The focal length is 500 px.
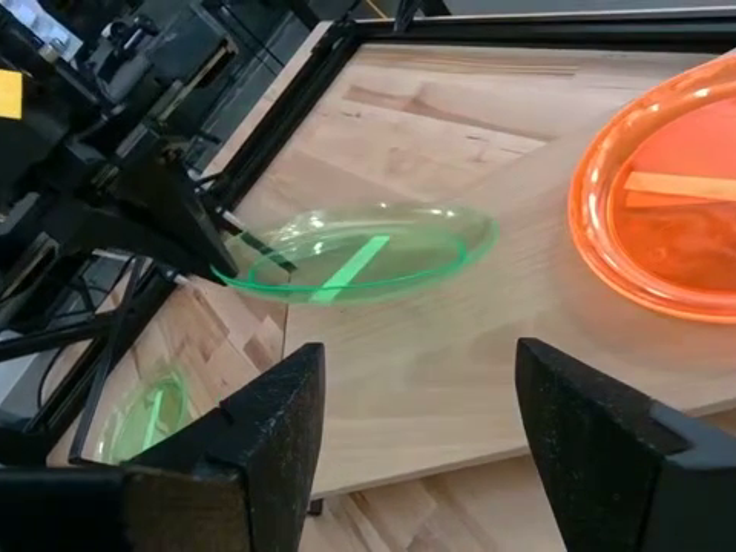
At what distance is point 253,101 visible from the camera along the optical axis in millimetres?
3318

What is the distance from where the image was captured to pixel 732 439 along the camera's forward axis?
0.063 m

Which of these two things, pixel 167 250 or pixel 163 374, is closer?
pixel 167 250

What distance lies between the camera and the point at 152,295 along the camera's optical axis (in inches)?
27.34

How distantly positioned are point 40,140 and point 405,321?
0.231 metres

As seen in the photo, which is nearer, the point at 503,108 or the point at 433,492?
the point at 433,492

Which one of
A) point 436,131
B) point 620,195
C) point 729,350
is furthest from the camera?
point 436,131

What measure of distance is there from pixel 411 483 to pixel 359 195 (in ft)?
0.999

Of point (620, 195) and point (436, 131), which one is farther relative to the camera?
point (436, 131)

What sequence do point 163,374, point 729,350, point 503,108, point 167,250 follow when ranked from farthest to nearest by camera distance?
point 163,374 > point 503,108 > point 167,250 > point 729,350

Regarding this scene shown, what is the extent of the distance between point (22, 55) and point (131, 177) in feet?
0.202

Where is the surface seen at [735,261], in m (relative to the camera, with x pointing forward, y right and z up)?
(0.232, 0.175, 0.007)

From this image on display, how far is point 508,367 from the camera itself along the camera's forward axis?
280 mm

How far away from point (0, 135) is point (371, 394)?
9.45 inches

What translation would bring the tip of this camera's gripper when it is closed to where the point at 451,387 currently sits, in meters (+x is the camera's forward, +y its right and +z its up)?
(0.187, 0.038, -0.047)

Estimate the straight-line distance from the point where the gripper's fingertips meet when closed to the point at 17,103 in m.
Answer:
0.170

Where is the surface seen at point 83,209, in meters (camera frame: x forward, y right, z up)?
(0.229, -0.131, 0.031)

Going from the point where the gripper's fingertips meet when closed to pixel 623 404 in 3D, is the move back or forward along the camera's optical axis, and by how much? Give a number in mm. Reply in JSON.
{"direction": "back", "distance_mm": 36}

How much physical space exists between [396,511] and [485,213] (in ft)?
0.691

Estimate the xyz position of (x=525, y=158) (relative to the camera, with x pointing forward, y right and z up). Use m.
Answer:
(0.350, 0.111, 0.083)

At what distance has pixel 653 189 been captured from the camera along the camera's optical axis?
27.4 cm

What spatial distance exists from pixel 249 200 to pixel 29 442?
1.461 ft

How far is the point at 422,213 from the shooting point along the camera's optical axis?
389 mm

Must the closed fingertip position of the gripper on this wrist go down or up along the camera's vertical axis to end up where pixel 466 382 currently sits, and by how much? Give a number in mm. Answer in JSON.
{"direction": "down", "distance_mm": 44}

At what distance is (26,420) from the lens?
28.16 inches

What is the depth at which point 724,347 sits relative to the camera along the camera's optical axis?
0.720 feet

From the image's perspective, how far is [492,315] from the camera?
303mm
